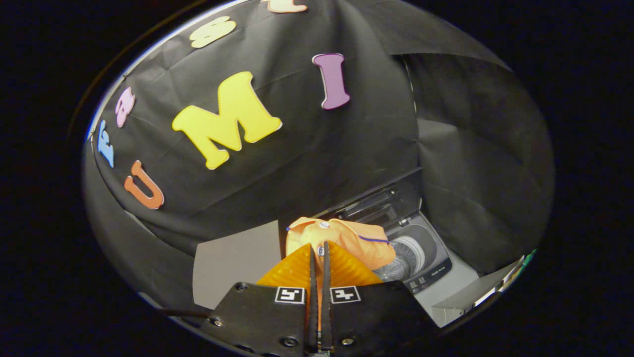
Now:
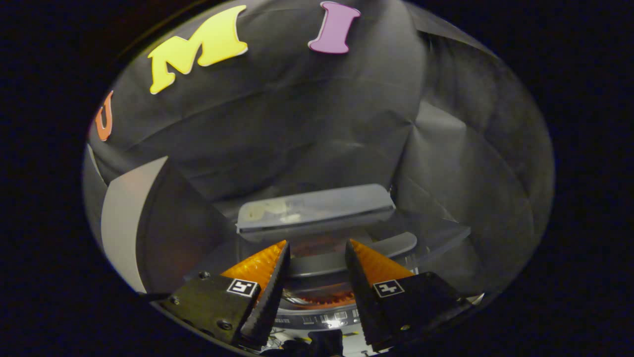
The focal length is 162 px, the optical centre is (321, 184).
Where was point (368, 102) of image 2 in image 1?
[378, 136]
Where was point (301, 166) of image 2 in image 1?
[346, 196]
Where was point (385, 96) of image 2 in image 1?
[388, 128]
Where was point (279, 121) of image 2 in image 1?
[321, 170]
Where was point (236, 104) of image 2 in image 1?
[287, 166]
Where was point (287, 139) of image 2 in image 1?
[330, 180]
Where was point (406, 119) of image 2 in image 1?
[412, 139]
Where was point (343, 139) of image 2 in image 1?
[371, 168]
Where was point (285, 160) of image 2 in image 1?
[333, 195]
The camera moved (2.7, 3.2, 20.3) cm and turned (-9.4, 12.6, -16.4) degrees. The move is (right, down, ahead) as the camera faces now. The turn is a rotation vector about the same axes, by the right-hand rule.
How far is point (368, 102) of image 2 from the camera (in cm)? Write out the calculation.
Match in image 1: (378, 136)
Lens distortion: too large to triangulate
Estimated depth ≈ 49.5 cm
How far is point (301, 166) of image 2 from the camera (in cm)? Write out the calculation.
Match in image 1: (346, 196)
Lens distortion: small
With the camera's turn undone = (346, 196) rotated by (9.4, -12.6, 16.4) degrees = (310, 171)
Shift in x = 310 − 301 = 9 px, too small to triangulate
Estimated depth ≈ 72.6 cm
